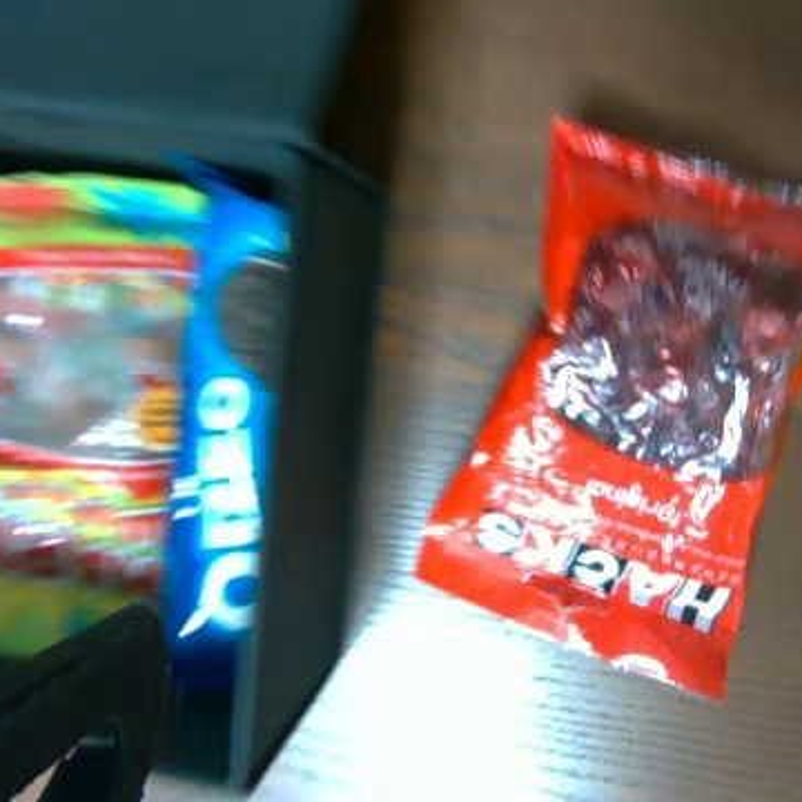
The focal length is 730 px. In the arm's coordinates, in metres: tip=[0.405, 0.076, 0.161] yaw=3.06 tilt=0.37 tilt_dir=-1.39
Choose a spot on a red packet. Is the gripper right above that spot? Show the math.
Red packet: at (595, 513)
Where the gripper would land: (551, 472)
Error right in the picture ≈ 0.014 m
Error up in the picture ≈ -0.014 m
Picture right, in the arm's axes = (cos(yaw), sin(yaw)) = (cos(3.06), sin(3.06)) = (-0.997, 0.082)
Picture up, in the arm's axes = (-sin(yaw), cos(yaw)) = (-0.082, -0.997)
Move = error right · picture right + error up · picture up = 0.014 · (-0.997, 0.082) + (-0.014) · (-0.082, -0.997) = (-0.013, 0.015) m
Goal = tip + move = (0.405, 0.076) + (-0.013, 0.015) = (0.392, 0.091) m
Distance to move = √((-0.013)² + 0.015²) = 0.01985 m
Lined up (within 0.02 m)? 0.01985 < 0.02, so yes
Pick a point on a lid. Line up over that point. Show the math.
Lid: at (161, 63)
Where the gripper would land: (551, 472)
Error right in the picture ≈ -0.098 m
Error up in the picture ≈ 0.112 m
Picture right, in the arm's axes = (cos(yaw), sin(yaw)) = (cos(3.06), sin(3.06)) = (-0.997, 0.082)
Picture up, in the arm's axes = (-sin(yaw), cos(yaw)) = (-0.082, -0.997)
Move = error right · picture right + error up · picture up = -0.098 · (-0.997, 0.082) + 0.112 · (-0.082, -0.997) = (0.089, -0.120) m
Goal = tip + move = (0.405, 0.076) + (0.089, -0.120) = (0.494, -0.044) m
Distance to move = √(0.089² + (-0.120)²) = 0.149 m
Lined up before moving (within 0.02 m)? 0.149 ≥ 0.02, so no
